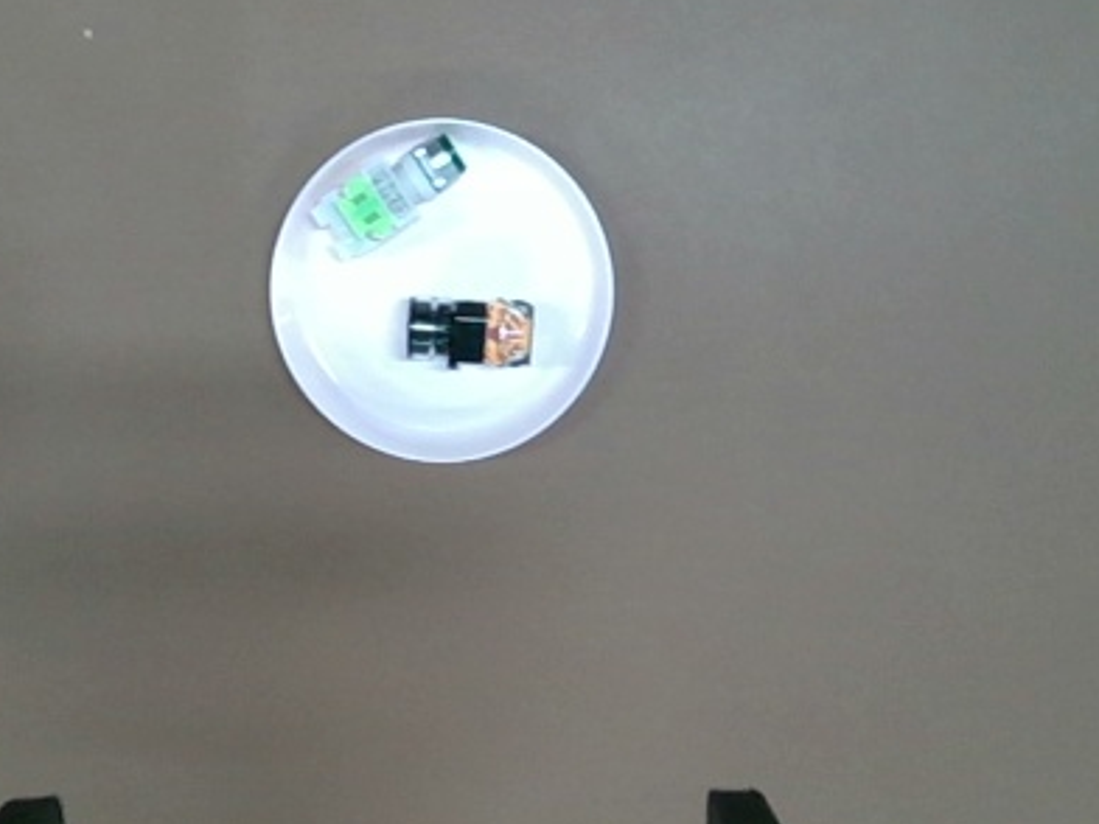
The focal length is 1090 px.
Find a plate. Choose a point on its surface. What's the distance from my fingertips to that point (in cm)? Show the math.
Where the fingertips would meet: pixel (386, 814), depth: about 16.4 cm
Plate: pixel (517, 231), depth: about 59.3 cm
Ahead = object depth - fingertip depth = 59.3 - 16.4 = 42.9 cm
Right of the fingertips: about 4.3 cm
Down from the fingertips: about -16.2 cm
Distance = sqrt(ahead^2 + right^2 + down^2) = sqrt(42.9^2 + 4.3^2 + (-16.2)^2) = 46.1 cm
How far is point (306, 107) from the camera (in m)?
0.590
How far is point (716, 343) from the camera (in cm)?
60.3
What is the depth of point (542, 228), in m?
0.591
